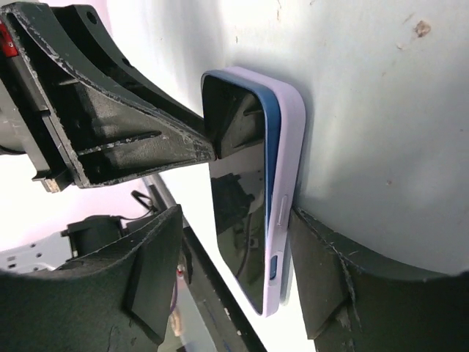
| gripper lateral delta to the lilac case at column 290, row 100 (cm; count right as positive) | 2.3 |
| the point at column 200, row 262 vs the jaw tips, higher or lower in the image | lower |
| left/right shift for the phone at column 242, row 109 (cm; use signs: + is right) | 0.3 |
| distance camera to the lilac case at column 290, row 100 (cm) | 11.7 |
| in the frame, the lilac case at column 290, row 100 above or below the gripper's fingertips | above |
